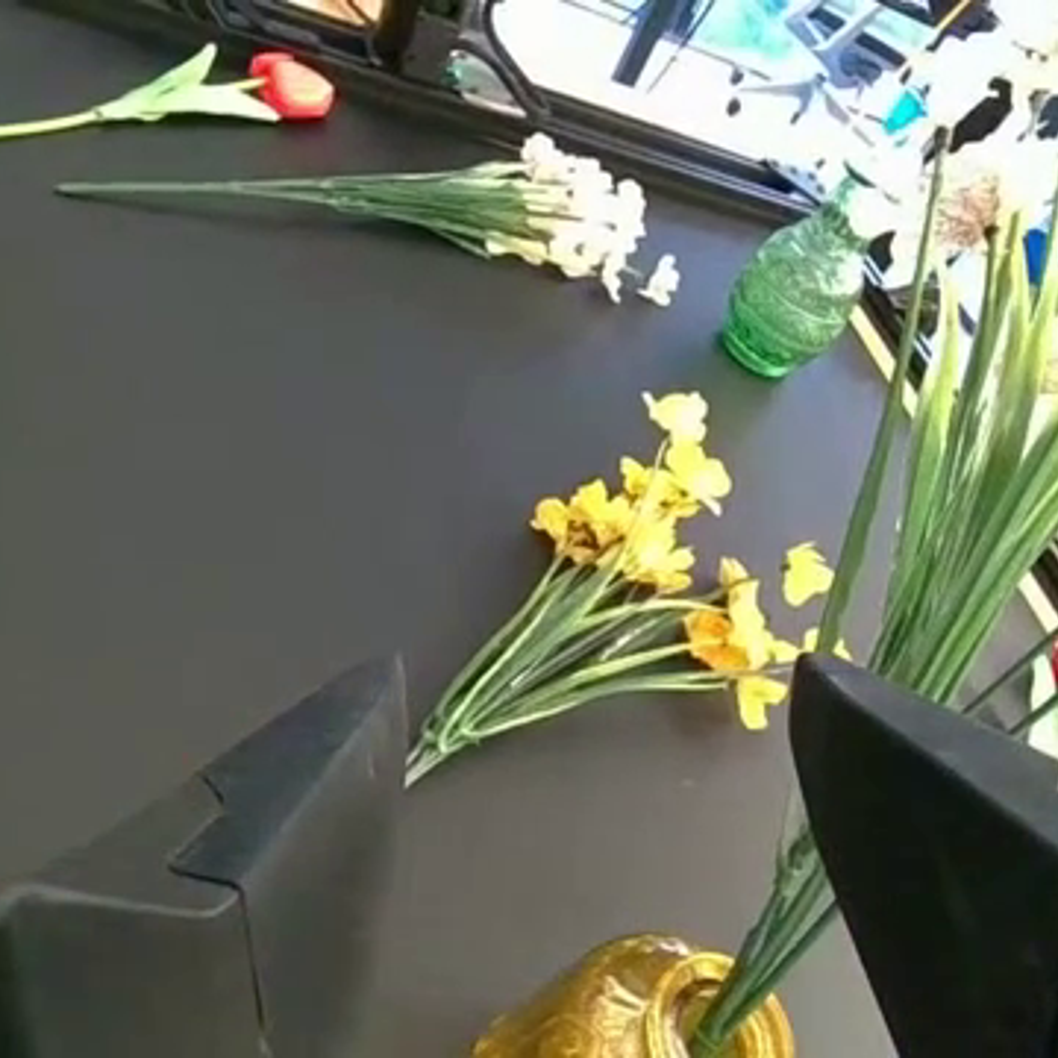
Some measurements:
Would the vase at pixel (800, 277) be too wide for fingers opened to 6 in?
No.

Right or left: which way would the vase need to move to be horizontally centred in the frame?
Left.

